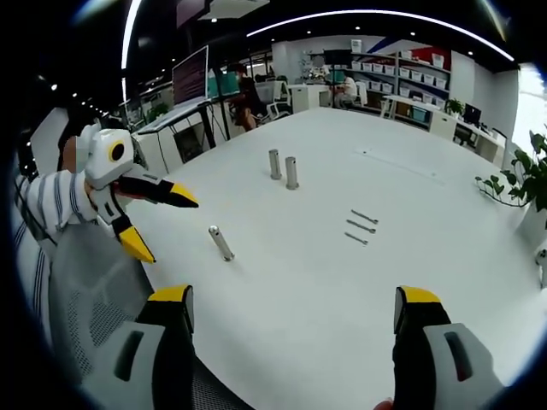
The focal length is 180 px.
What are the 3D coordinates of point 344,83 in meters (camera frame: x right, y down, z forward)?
(1.340, -2.795, 3.157)

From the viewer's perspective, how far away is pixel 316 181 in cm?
37.9

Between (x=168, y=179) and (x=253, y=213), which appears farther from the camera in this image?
(x=168, y=179)

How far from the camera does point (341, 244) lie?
25.2 centimetres

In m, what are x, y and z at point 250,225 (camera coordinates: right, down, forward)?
(-0.056, 0.028, 0.298)

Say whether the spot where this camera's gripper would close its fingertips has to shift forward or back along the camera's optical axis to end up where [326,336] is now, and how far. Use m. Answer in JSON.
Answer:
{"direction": "forward", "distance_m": 0.034}

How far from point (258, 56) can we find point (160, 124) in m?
6.380

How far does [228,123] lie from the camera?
2052 mm

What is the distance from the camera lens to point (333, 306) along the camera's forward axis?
186mm

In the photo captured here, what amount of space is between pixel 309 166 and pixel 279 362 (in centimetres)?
39.5

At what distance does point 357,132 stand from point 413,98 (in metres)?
4.668

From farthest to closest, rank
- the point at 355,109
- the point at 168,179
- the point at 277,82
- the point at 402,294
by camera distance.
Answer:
the point at 355,109 > the point at 277,82 > the point at 168,179 > the point at 402,294

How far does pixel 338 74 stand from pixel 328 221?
13.440 feet

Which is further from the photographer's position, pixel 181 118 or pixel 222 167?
pixel 181 118

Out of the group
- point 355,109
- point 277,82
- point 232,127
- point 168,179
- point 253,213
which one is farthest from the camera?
point 355,109

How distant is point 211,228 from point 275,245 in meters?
0.097

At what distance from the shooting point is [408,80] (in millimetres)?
2919

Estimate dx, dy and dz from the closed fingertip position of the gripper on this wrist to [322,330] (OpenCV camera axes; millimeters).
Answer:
(38, 73, 39)

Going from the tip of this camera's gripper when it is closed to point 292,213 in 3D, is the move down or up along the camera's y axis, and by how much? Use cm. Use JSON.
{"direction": "up", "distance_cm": 5.3}

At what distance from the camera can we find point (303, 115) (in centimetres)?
85.1

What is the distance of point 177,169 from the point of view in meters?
0.516

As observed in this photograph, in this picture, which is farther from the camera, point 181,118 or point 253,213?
point 181,118

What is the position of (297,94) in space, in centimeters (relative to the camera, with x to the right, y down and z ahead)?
(24.4, -224.0, 303.0)

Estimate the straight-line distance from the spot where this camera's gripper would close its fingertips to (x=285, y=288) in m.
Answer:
0.093

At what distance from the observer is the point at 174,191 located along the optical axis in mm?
218

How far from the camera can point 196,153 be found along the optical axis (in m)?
2.168

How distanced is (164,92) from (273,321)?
648.4cm
